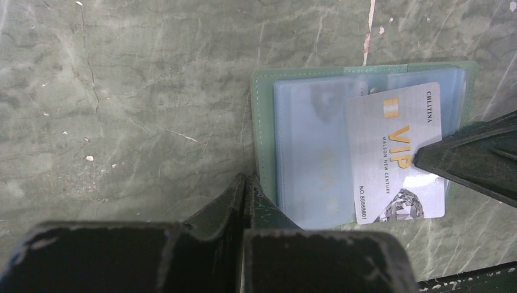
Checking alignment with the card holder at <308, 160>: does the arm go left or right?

right

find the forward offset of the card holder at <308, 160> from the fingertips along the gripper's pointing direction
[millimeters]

around 10 mm

